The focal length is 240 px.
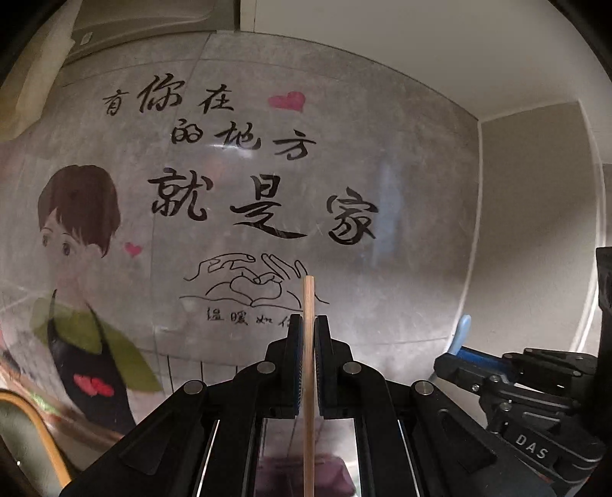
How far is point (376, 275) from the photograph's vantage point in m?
0.246

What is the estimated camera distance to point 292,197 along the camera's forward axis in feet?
0.699

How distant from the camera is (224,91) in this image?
0.179 meters

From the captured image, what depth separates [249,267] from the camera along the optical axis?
0.215m

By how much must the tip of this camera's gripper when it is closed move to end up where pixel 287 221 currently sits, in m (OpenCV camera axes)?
(-0.017, -0.068, 0.086)

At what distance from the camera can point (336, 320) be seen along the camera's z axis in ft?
0.801

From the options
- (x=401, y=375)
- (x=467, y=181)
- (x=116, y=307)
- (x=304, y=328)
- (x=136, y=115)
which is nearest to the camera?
(x=304, y=328)

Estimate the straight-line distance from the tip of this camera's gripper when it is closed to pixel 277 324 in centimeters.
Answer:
10.9

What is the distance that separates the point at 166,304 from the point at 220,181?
0.131 metres

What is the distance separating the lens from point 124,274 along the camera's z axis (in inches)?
7.34

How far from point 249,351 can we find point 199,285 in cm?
8.7

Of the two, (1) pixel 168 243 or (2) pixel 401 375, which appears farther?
(2) pixel 401 375

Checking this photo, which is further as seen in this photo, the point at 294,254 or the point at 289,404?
the point at 294,254

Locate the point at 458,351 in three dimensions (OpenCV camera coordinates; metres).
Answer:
(0.102, 0.063, 0.125)

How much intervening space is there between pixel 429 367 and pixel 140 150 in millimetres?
462

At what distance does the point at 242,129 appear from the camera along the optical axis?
0.192m

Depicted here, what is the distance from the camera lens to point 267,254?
0.217 meters

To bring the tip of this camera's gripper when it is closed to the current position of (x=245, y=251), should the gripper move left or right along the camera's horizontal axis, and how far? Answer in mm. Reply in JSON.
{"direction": "left", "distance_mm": 56}

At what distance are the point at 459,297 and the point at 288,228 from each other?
0.859 feet

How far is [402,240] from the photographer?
24.6 centimetres

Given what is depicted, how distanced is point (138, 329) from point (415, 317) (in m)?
0.328

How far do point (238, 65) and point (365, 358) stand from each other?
36.2cm

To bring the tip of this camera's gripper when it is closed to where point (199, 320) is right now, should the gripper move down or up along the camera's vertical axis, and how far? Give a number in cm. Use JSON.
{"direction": "down", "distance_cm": 2.8}

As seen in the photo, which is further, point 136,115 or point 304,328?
point 136,115

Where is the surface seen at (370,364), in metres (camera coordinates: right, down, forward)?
(0.081, 0.135, 0.266)

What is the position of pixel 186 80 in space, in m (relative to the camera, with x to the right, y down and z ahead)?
(-0.123, -0.182, 0.167)

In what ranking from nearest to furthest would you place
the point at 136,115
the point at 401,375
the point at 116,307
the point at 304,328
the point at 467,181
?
the point at 304,328, the point at 136,115, the point at 116,307, the point at 467,181, the point at 401,375
